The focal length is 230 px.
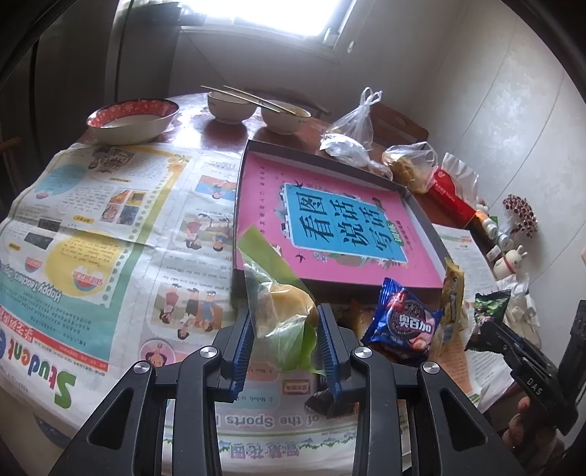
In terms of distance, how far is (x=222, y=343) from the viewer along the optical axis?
8.1 centimetres

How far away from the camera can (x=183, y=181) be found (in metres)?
0.255

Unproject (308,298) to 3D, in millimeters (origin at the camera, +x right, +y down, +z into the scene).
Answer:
(8, 31, 112)

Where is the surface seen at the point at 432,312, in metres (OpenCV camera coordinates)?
(0.123, 0.064, 0.164)

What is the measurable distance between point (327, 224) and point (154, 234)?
19.4 centimetres

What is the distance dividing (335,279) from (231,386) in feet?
0.556

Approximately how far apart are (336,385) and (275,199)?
0.233 meters

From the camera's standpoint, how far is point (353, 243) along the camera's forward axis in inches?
10.48

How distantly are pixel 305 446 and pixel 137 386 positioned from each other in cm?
13.2

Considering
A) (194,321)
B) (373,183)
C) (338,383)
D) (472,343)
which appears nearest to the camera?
(338,383)

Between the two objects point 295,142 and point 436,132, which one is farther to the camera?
point 436,132

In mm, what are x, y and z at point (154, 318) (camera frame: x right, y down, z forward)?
(-105, 60, 141)

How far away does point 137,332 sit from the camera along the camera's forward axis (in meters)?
0.128

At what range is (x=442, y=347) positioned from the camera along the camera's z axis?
212mm

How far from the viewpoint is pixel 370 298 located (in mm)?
209

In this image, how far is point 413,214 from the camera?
1.208ft

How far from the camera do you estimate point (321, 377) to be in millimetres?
156

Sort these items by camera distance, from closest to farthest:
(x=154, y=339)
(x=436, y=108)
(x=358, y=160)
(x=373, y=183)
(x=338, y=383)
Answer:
1. (x=338, y=383)
2. (x=154, y=339)
3. (x=373, y=183)
4. (x=358, y=160)
5. (x=436, y=108)

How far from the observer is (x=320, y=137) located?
556 mm

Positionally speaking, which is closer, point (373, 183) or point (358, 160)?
point (373, 183)

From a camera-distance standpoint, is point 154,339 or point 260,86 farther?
point 260,86

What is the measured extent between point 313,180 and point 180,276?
237mm

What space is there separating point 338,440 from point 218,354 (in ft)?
0.443
